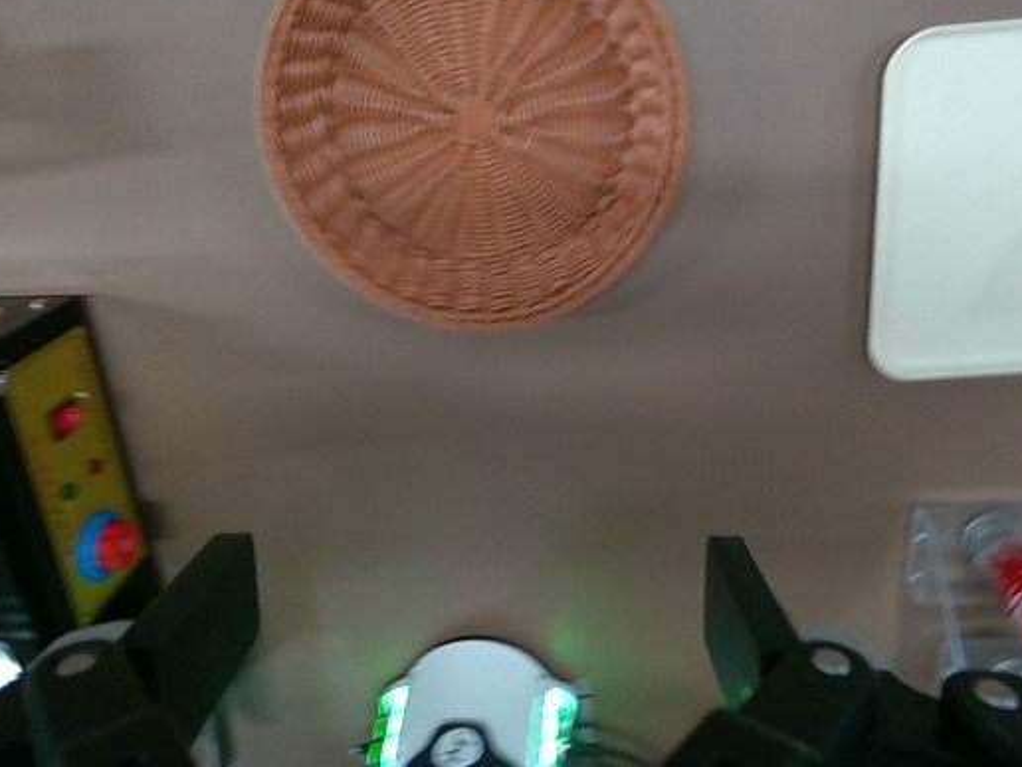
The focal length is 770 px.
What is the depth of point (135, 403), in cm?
67.4
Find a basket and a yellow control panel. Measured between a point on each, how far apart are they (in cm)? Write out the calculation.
Basket: pixel (472, 104), depth ≈ 54.9 cm
Yellow control panel: pixel (80, 470), depth ≈ 62.1 cm
Gap in the image plane ≈ 42.9 cm
Depth gap = 62.1 - 54.9 = 7.2 cm
Distance = √(gap in the image plane² + depth gap²) = √(42.9² + 7.2²) = 43.5 cm
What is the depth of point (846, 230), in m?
0.583
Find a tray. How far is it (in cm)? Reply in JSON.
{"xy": [985, 195], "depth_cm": 56.5}
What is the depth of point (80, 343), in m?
0.626
